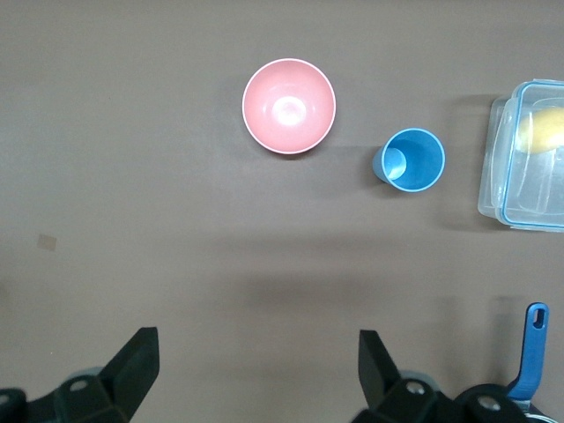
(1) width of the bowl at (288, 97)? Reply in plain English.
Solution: Side to side, the width of the bowl at (288, 97) is about 5.4 inches.
